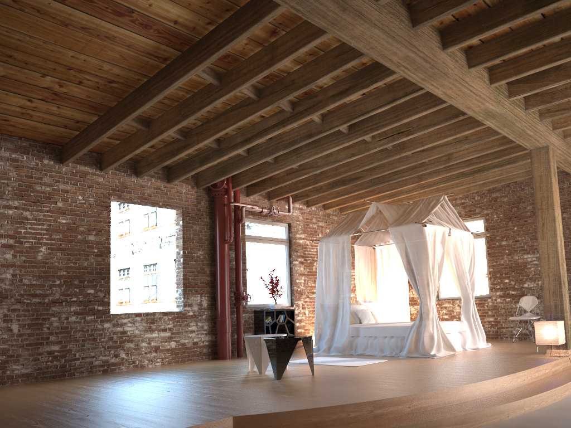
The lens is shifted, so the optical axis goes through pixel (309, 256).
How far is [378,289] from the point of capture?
10.6 meters

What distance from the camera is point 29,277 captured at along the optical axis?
6.76 meters

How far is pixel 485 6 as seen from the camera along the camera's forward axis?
469cm

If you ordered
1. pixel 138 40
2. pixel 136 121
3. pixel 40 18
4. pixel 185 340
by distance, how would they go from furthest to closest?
pixel 185 340
pixel 136 121
pixel 138 40
pixel 40 18

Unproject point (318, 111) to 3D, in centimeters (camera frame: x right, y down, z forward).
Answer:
(10, -182, 619)

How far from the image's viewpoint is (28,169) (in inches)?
271

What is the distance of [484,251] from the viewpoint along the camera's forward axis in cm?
1081

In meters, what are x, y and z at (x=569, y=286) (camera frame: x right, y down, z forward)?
(5.02, 0.57, 9.53)

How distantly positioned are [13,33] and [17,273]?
3.32m

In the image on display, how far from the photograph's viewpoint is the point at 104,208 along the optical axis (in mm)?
7631

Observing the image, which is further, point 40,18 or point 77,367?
point 77,367

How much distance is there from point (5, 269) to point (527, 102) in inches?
291

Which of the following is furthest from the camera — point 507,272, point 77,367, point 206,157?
point 507,272

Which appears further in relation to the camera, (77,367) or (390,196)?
(390,196)

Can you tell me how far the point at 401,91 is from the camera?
6041 mm

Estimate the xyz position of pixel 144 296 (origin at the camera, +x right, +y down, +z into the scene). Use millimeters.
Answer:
(-10155, 2442, 30248)

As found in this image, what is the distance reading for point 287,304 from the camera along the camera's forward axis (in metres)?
10.4

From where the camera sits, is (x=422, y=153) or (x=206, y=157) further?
(x=422, y=153)

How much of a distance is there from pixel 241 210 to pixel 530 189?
5.91 meters

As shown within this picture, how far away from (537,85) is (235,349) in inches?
256

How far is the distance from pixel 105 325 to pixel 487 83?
6.26 m

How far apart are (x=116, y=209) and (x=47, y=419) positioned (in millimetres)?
31624

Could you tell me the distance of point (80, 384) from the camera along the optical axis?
6.19m
